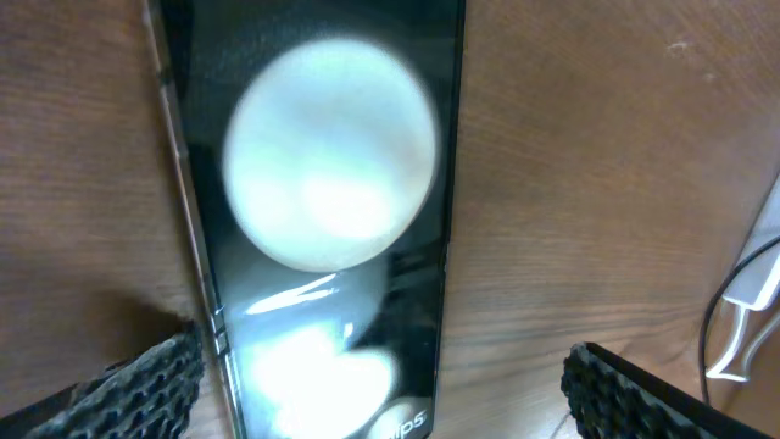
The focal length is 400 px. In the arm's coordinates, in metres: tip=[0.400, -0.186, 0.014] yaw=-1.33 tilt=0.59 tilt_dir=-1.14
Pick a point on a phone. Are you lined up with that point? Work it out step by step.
Phone: at (326, 335)
Spot straight below the gripper: (343, 314)
Gap right in the picture ≈ -0.005 m
Gap up in the picture ≈ -0.005 m
Picture right, in the arm's axes = (cos(yaw), sin(yaw)) = (cos(-1.33), sin(-1.33)) = (0.238, -0.971)
Picture up, in the arm's axes = (-sin(yaw), cos(yaw)) = (0.971, 0.238)
Move = gap right · picture right + gap up · picture up = -0.005 · (0.238, -0.971) + (-0.005) · (0.971, 0.238) = (-0.006, 0.004) m
Target = tip + move = (0.400, -0.186) + (-0.006, 0.004) = (0.394, -0.182) m
Length of the move = √((-0.006)² + 0.004²) = 0.007 m
Lined up (within 0.02 m)? 0.007 < 0.02, so yes
